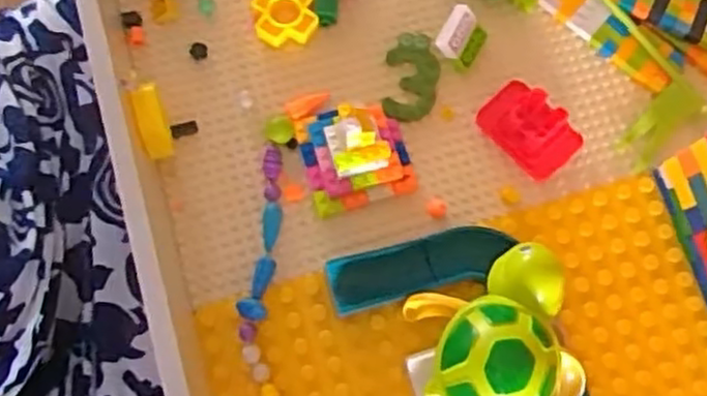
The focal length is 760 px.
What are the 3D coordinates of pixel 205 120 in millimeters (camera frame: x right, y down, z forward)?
(-96, -51, 497)

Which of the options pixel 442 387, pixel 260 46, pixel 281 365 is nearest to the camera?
pixel 442 387

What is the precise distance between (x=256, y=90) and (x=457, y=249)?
168mm

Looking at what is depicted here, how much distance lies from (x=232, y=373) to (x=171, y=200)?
0.373 feet

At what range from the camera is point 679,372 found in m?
0.461

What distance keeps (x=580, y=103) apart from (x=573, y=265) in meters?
0.112

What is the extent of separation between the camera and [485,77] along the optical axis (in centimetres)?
51.3

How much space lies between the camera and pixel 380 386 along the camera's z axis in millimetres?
456

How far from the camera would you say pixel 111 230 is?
627 mm

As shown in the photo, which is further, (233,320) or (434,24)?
(434,24)

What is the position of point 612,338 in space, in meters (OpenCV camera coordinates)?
(0.160, 0.087, 0.465)

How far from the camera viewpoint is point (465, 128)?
49.8cm

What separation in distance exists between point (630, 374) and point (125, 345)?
0.372 meters

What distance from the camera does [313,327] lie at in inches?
18.28

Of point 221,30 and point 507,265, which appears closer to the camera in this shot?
point 507,265

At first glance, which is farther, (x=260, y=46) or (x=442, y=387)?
(x=260, y=46)

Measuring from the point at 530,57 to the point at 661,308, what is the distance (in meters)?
0.187

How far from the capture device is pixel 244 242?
0.479m

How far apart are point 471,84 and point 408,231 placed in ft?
0.368

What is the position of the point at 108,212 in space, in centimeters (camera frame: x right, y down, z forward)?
(-19.8, 1.1, 62.8)

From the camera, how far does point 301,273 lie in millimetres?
471

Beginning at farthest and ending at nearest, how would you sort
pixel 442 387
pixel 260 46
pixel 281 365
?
pixel 260 46 > pixel 281 365 > pixel 442 387

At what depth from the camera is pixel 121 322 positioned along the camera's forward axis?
0.604m
